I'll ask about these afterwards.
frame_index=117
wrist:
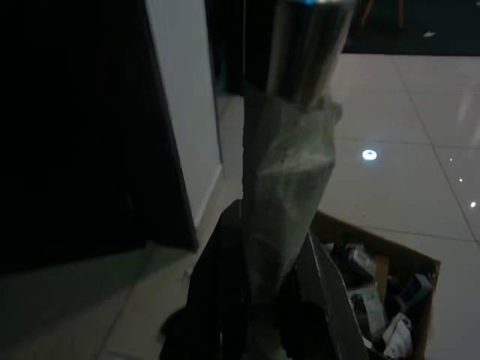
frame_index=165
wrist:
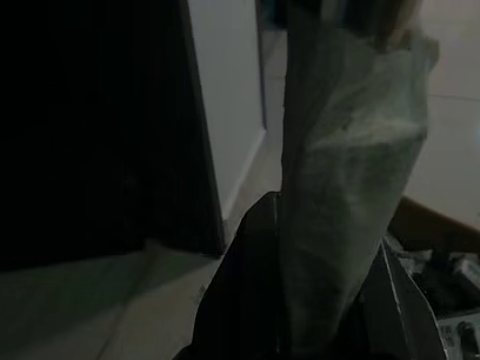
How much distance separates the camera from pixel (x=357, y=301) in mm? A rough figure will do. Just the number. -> 68
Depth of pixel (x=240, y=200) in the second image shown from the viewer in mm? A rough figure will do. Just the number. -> 1115
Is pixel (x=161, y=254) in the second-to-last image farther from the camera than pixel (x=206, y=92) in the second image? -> yep
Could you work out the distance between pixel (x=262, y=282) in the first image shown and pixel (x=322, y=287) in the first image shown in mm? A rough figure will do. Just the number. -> 13
